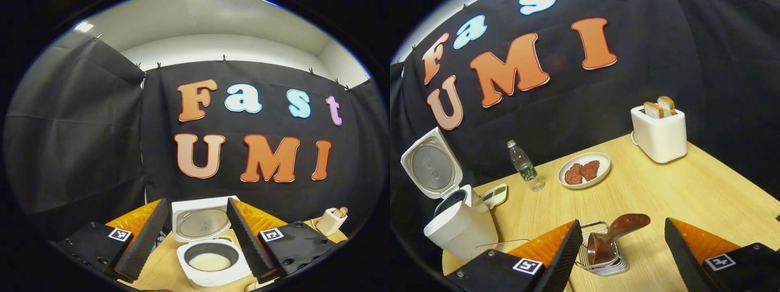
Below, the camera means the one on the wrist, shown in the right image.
Question: How long would a straight line from the plate at (583, 170) to the small white dish at (496, 195) be?
Answer: 42.0 centimetres

Question: How far is the white toaster at (659, 133) from the wooden table at (693, 202)?
Answer: 22.6 centimetres

Question: closer one? the white toaster at (659, 133) / the small white dish at (496, 195)
Answer: The white toaster

Question: Depth reading at the wooden table at (693, 202)?
Answer: 30.1 centimetres

Question: The surface at (528, 146) is how far from the surface at (672, 91)?
Answer: 81.1 centimetres

Question: From this vantage point, how far off is the plate at (583, 170)?
Answer: 60.0 centimetres

